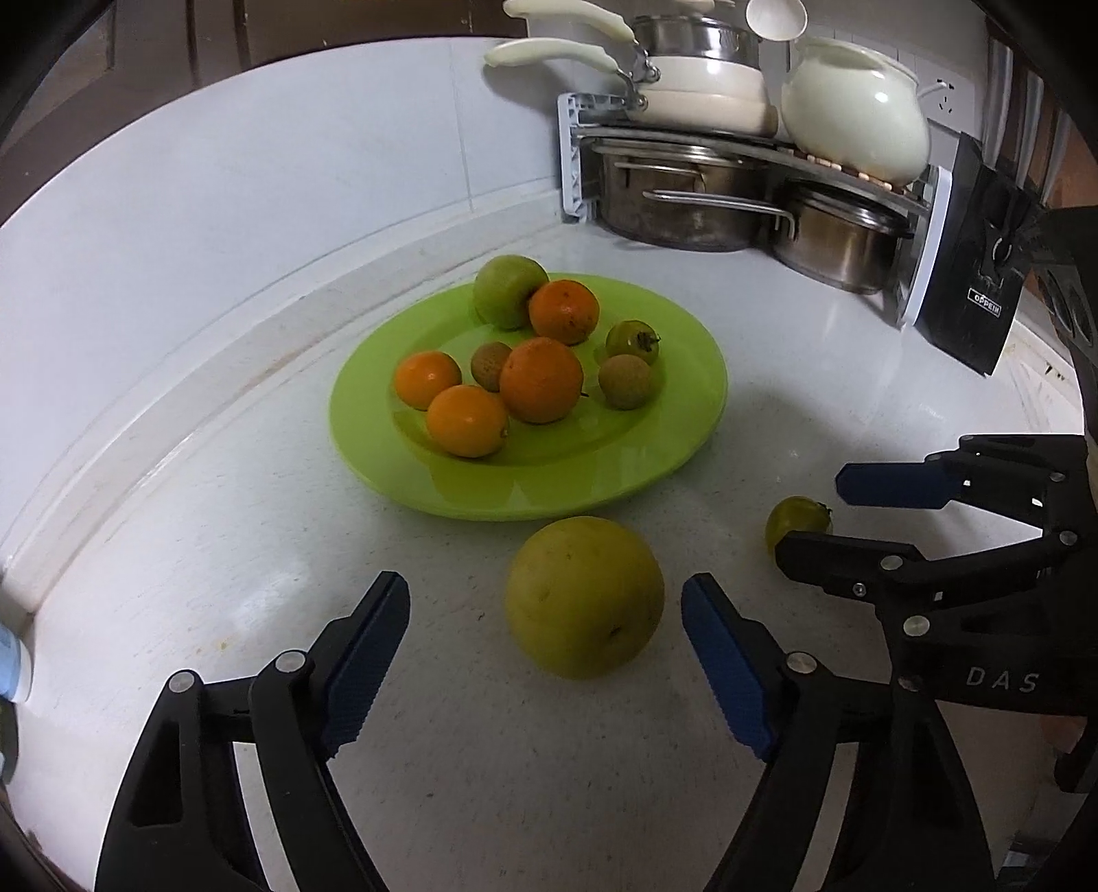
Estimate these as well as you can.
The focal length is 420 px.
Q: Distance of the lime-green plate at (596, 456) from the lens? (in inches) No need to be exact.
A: 7in
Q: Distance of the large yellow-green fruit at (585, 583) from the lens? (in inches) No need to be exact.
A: 4in
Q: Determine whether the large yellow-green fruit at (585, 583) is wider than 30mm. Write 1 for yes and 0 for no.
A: 1
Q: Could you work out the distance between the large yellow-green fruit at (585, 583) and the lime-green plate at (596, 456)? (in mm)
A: 82mm
